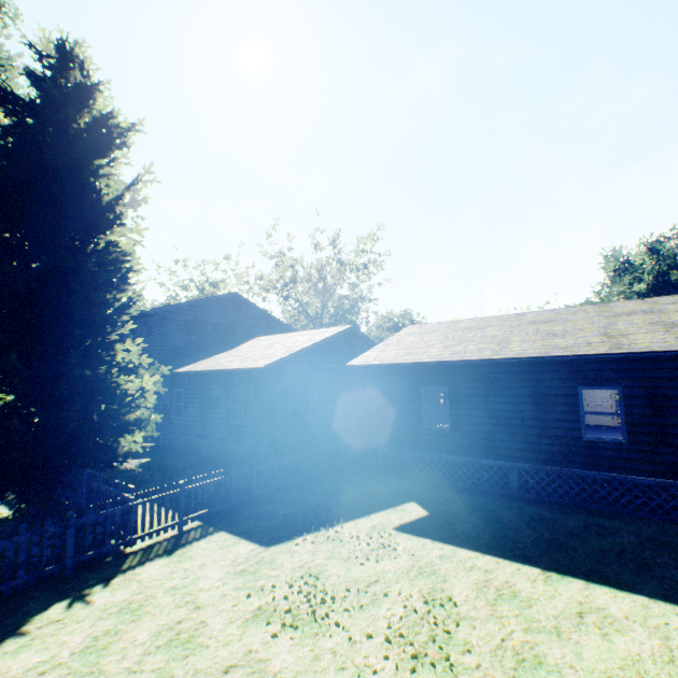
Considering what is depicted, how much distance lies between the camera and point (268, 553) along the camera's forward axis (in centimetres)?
801

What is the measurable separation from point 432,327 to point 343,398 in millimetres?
5893

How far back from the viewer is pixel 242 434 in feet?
51.1

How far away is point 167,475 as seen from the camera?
14867 mm

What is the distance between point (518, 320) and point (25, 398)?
56.1ft

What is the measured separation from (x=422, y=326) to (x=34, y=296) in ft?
50.8

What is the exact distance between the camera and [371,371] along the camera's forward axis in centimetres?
2089

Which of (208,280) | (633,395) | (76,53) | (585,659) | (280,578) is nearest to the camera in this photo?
(585,659)

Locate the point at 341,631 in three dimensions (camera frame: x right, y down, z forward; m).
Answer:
(0.05, 4.70, 5.51)

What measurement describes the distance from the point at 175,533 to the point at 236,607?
398cm

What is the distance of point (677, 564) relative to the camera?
7099 mm

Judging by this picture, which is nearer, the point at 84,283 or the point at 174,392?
the point at 84,283

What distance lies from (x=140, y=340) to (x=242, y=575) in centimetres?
806

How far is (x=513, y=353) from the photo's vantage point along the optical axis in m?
10.6

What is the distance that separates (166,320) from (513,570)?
20.8 meters

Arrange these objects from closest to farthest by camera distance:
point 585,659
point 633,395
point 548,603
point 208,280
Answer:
point 585,659 < point 548,603 < point 633,395 < point 208,280

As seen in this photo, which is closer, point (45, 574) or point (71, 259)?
point (45, 574)

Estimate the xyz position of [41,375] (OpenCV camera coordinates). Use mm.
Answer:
(-8081, 996, 9386)

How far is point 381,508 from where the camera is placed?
10.5 meters

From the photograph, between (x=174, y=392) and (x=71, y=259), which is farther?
(x=174, y=392)

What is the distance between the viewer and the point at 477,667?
475cm

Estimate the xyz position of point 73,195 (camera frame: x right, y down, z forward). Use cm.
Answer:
(-809, -437, 1057)

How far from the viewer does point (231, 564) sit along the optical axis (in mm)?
7587
